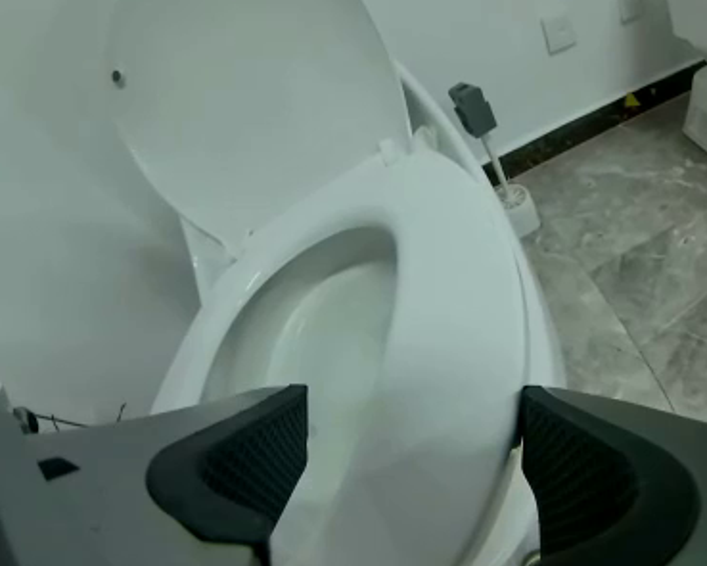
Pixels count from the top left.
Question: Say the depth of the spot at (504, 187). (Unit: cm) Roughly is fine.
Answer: about 61 centimetres

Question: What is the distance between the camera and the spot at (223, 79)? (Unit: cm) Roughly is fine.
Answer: about 30 centimetres

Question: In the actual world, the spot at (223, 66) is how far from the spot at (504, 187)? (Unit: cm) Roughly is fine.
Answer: about 62 centimetres

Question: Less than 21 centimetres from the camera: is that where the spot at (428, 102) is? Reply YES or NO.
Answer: NO

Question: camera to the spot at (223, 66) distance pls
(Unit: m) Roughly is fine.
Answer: about 0.29 metres

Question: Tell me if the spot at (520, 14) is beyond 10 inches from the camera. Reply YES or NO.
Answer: YES

